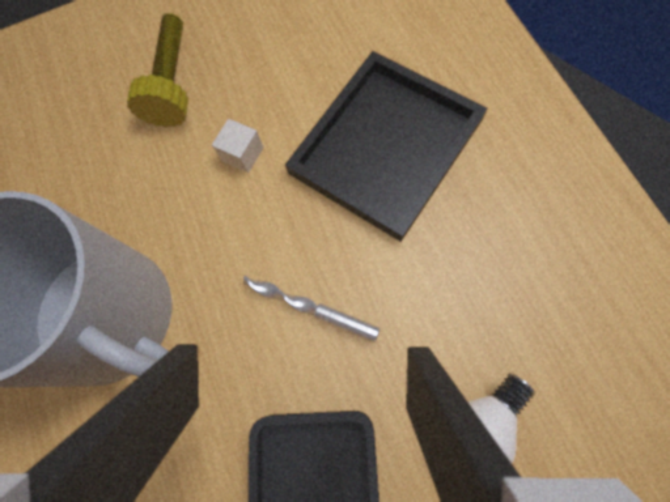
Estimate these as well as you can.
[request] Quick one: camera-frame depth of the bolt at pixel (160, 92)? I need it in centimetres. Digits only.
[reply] 28.2
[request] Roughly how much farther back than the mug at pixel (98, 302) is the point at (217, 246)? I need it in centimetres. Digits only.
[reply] 8.5
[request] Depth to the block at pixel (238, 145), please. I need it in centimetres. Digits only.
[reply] 28.2
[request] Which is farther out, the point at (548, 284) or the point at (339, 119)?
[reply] point at (339, 119)
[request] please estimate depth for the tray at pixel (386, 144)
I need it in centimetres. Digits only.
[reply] 29.6
